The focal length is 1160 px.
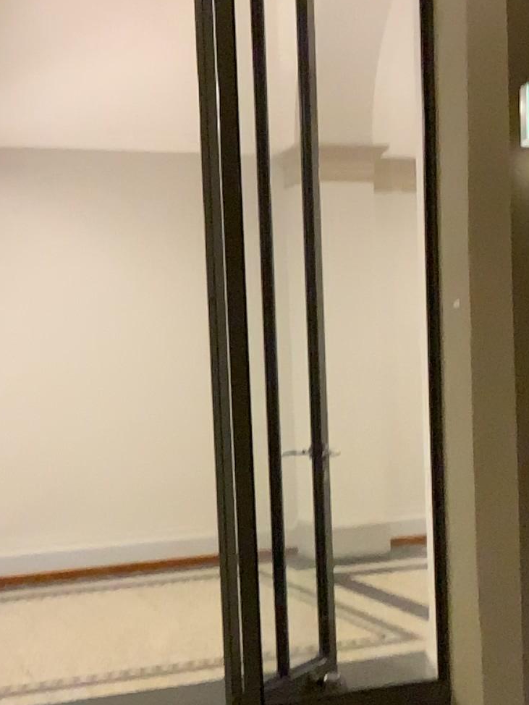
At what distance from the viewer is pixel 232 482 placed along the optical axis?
14.1 ft

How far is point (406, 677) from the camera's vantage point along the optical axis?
4643mm

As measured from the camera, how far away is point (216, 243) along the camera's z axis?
4.28m

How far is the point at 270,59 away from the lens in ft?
15.7

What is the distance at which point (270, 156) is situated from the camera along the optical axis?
15.7 feet

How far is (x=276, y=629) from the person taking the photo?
14.5ft

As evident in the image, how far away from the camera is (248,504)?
4.30 m

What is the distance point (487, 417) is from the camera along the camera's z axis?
14.2 ft

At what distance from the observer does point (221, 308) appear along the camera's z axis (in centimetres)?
426
